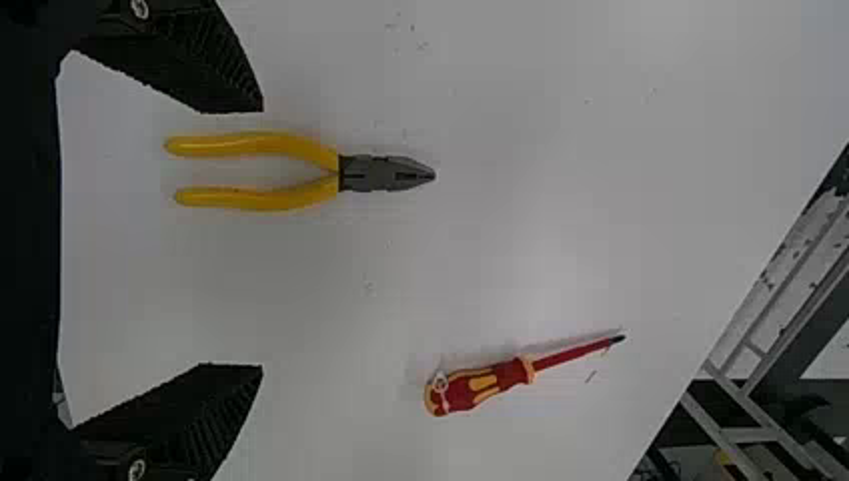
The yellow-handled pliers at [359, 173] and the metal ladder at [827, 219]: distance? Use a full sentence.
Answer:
The real-world distance between the yellow-handled pliers at [359, 173] and the metal ladder at [827, 219] is approximately 73.7 inches.
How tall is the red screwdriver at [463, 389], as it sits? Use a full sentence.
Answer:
In this pose, the height of the red screwdriver at [463, 389] is 1.2 inches.
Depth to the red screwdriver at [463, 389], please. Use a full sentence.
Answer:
The picture puts the red screwdriver at [463, 389] at a depth of 14.7 inches.
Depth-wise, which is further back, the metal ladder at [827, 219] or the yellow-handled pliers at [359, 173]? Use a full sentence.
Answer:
Checking the metal ladder at [827, 219] against the yellow-handled pliers at [359, 173], the farther from the camera turns out to be the metal ladder.
